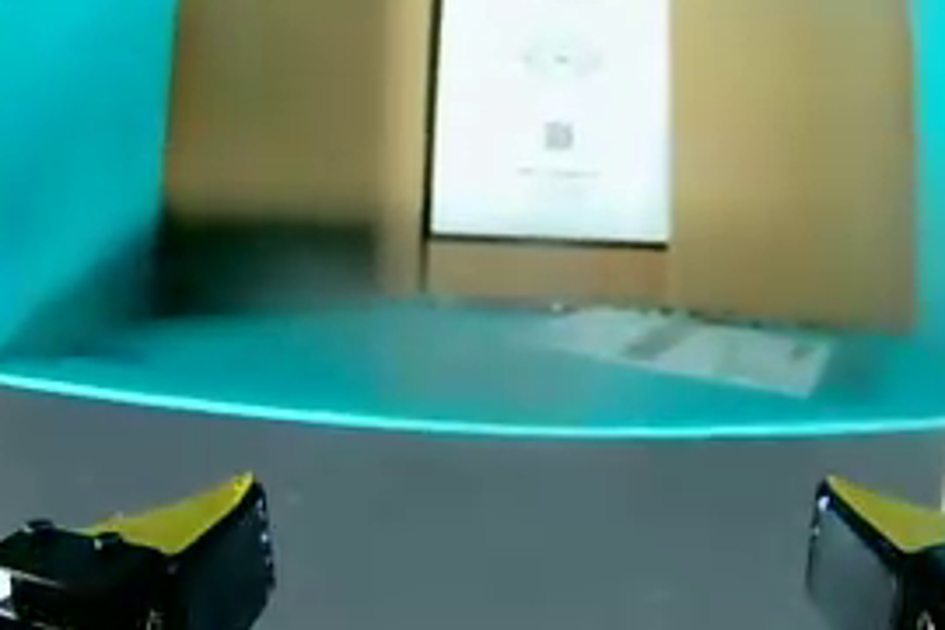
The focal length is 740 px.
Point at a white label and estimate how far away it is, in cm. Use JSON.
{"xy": [554, 148], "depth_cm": 34.7}
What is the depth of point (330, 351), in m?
0.255
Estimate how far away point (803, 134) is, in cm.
34.5
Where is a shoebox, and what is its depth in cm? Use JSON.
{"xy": [586, 61], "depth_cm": 34.7}
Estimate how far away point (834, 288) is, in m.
0.342
